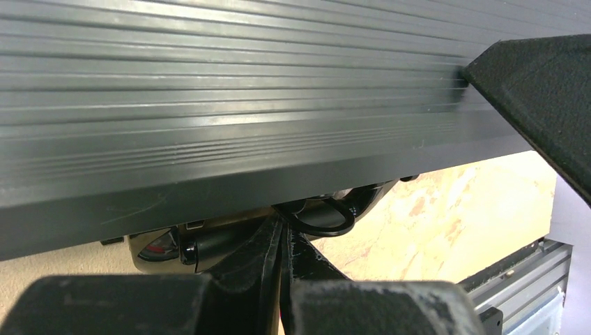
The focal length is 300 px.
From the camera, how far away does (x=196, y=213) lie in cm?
6.4

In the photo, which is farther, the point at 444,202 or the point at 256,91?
the point at 444,202

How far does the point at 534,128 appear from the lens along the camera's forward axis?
79 millimetres

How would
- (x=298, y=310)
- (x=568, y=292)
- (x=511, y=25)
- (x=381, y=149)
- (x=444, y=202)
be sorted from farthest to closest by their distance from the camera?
(x=568, y=292) > (x=444, y=202) > (x=511, y=25) > (x=381, y=149) > (x=298, y=310)

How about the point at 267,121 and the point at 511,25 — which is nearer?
the point at 267,121

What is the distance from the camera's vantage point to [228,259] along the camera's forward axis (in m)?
0.09

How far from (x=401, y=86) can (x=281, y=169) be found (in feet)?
0.14

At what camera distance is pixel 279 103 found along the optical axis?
6.6 centimetres

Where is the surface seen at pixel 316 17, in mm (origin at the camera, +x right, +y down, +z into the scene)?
(4, -34, 68)

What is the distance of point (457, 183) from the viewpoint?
0.911 feet

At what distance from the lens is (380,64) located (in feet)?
0.26

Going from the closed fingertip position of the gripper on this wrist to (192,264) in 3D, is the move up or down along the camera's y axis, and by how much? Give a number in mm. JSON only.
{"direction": "down", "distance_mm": 20}

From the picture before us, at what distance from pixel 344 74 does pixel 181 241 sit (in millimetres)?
103

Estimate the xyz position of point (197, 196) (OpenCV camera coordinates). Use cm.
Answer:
(-2.1, 0.6, 6.1)

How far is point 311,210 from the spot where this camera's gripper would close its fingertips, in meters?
0.02

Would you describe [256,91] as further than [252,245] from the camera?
No

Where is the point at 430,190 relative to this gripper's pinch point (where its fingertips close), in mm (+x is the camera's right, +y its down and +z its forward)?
(120, -5, 111)

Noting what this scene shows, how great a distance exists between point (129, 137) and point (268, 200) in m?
0.03

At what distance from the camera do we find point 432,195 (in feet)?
0.86

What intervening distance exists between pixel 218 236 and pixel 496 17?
142 mm

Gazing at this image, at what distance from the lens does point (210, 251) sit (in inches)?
5.53

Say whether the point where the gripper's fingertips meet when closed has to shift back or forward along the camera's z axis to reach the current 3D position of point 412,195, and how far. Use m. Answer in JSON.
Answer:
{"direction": "forward", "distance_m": 0.099}

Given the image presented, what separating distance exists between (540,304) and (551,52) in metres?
0.47

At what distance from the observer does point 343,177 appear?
8.2cm

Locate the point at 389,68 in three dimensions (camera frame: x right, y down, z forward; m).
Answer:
(0.024, -0.027, 0.081)

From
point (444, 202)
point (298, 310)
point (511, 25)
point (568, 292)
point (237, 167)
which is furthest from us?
point (568, 292)
